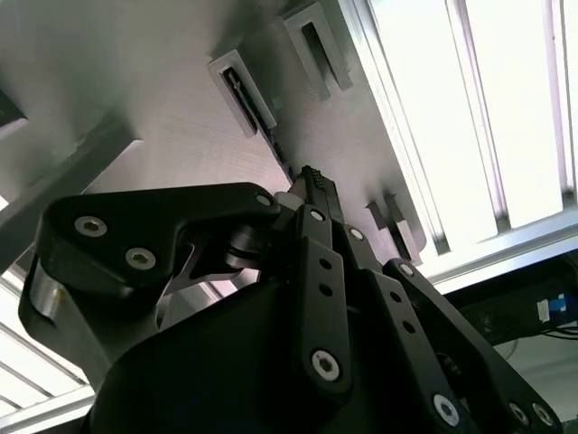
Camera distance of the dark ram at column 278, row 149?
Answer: 17.7 cm.
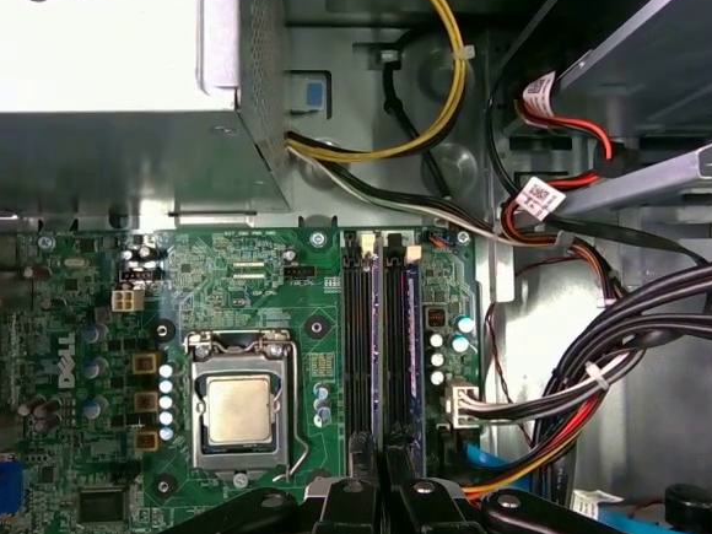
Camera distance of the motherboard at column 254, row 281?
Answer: 24.0 cm.
